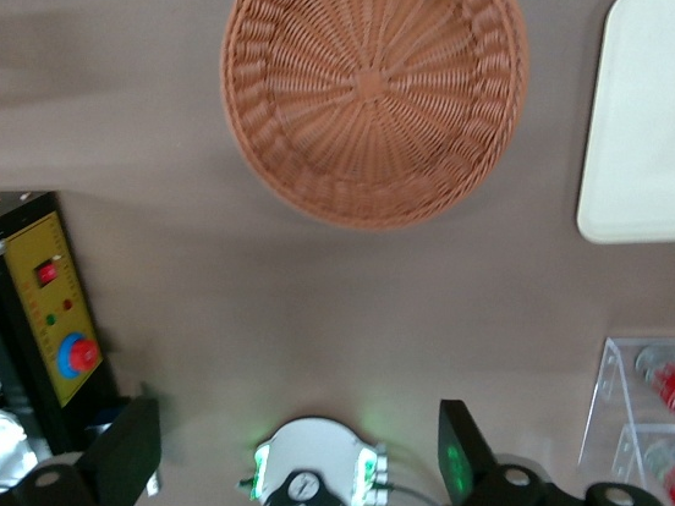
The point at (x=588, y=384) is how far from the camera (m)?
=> About 0.646 metres.
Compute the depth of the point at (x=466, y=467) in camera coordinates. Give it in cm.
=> About 11.5 centimetres.
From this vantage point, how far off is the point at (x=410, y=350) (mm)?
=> About 647 millimetres.
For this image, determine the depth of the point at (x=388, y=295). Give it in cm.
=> About 61.3 centimetres.
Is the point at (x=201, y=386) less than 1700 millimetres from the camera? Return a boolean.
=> True
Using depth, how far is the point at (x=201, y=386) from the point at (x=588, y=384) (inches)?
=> About 21.7 inches.
